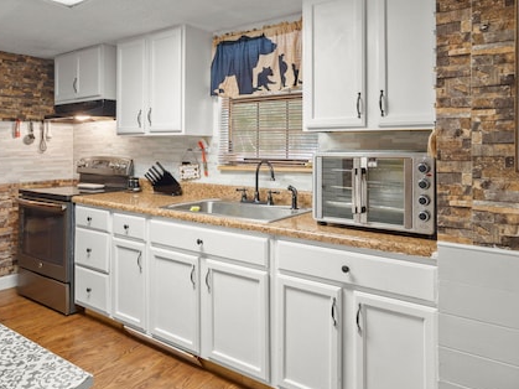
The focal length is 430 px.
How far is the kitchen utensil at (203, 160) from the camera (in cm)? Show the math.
Edges: (201, 139), (207, 176)
Physical span ~ 30.2 cm
Span in pixels = sqrt((207 - 201)**2 + (176 - 139)**2) = 37 px
Depth = focal length * physical span / span in pixels = 430 * 30.2 / 37 = 351.0 cm
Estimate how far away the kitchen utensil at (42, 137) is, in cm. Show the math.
Edges: (42, 121), (42, 153)
Physical span ~ 31.8 cm
Span in pixels = 153 - 121 = 32 px
Depth = focal length * physical span / span in pixels = 430 * 31.8 / 32 = 427.3 cm
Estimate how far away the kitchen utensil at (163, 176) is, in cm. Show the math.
Edges: (152, 164), (181, 195)
Physical span ~ 34.2 cm
Span in pixels = sqrt((181 - 152)**2 + (195 - 164)**2) = 42 px
Depth = focal length * physical span / span in pixels = 430 * 34.2 / 42 = 350.1 cm
